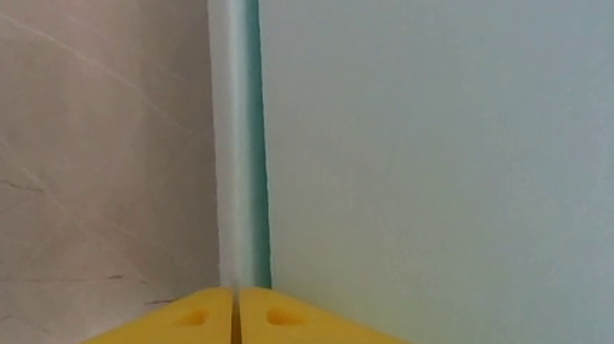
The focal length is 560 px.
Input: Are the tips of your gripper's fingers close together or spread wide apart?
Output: The fingertips are close together, with only a narrow gap between them.
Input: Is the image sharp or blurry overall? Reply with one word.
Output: Blurry
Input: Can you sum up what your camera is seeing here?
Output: Two yellow gripper fingers point toward the edge of a plain pale blue-grey surface, with a veined, brownish marble-like surface to the left.
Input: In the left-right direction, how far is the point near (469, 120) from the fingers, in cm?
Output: Right by 3.3 centimetres.
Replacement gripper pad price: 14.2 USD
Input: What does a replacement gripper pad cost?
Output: 14.2 USD
